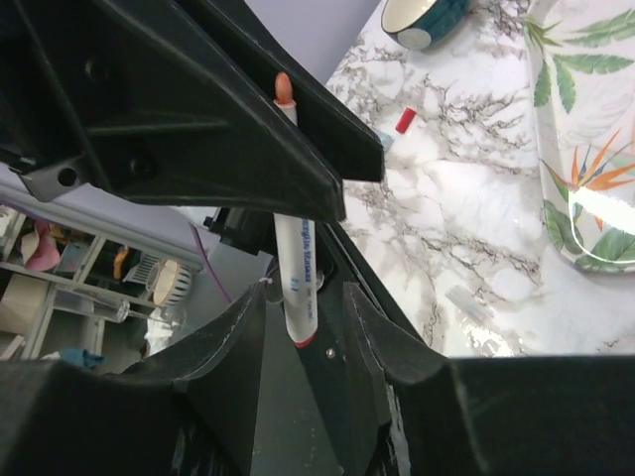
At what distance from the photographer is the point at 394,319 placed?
0.402m

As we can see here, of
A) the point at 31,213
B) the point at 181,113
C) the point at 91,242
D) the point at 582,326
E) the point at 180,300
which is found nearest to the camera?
the point at 181,113

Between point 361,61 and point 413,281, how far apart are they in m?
0.412

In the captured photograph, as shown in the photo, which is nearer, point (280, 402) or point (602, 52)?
point (602, 52)

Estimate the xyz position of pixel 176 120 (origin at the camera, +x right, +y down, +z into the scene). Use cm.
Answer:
(-4.0, -3.3, 10.8)

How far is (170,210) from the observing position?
2.605 ft

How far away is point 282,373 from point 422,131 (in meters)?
0.353

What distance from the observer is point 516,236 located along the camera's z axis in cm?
33.1

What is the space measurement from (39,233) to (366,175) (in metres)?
2.580

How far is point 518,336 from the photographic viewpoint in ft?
0.989

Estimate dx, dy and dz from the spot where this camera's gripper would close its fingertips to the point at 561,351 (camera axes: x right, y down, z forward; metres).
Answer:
(0.178, 0.060, 0.126)

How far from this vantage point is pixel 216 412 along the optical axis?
0.228ft

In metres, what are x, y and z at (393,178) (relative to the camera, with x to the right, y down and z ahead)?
(0.090, -0.076, 0.479)

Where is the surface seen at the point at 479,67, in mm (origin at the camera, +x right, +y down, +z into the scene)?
(178, -193, 432)

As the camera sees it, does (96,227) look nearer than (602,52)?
No

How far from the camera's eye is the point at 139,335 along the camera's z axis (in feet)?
9.236

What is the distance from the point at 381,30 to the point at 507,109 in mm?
332

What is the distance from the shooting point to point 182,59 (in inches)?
3.69

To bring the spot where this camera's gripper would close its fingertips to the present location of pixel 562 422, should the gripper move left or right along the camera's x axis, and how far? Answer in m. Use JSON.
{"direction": "right", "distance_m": 0.026}

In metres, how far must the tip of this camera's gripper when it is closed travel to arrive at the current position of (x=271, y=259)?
0.498

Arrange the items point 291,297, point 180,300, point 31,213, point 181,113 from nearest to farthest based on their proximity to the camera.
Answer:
point 181,113, point 291,297, point 31,213, point 180,300

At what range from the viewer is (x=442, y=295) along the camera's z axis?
1.210ft

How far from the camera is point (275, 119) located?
0.309 ft

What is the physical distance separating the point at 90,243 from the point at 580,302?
8.289 ft

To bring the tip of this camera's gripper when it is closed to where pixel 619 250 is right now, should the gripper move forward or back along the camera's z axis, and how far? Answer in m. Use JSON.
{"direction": "forward", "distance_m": 0.117}

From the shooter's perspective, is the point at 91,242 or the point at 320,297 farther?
the point at 91,242

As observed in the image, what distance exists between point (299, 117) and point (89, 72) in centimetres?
6.1
